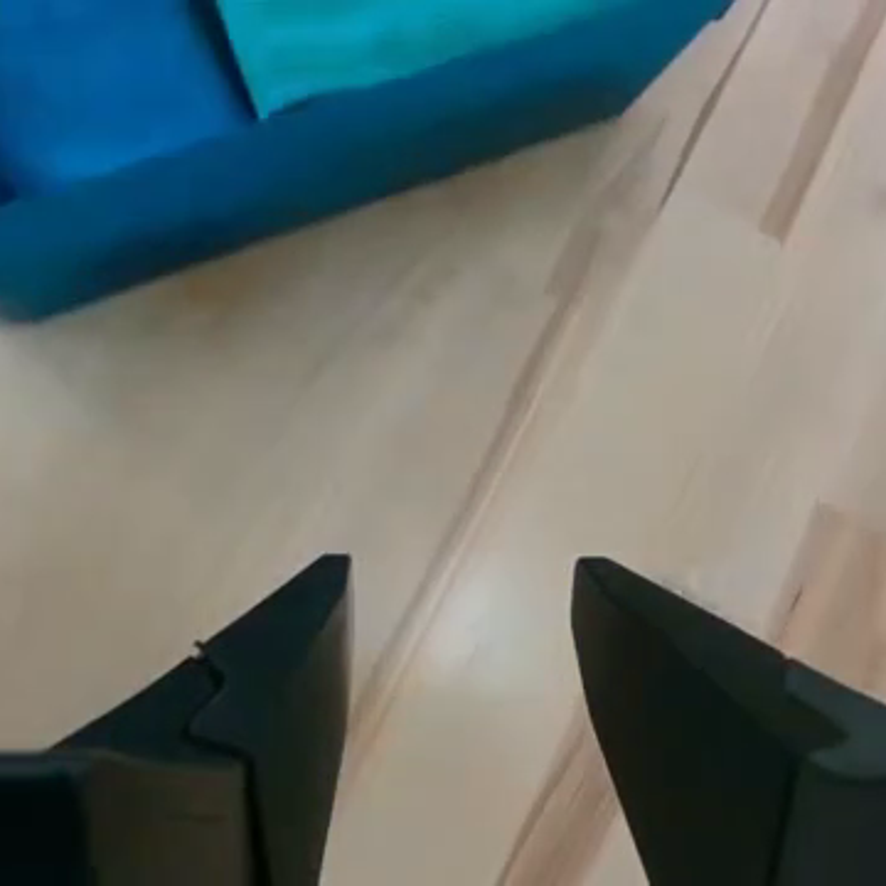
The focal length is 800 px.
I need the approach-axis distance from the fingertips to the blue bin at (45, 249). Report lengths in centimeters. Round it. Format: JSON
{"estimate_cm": 10}
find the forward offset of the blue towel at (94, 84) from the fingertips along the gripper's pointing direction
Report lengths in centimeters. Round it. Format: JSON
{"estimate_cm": 18}
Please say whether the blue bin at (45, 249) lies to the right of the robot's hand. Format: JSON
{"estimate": false}
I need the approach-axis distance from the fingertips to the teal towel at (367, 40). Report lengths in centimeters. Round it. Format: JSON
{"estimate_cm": 15}
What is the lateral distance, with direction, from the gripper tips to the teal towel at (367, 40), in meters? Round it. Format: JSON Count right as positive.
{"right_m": -0.02}
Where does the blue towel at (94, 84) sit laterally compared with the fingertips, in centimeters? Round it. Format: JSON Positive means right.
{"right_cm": -10}
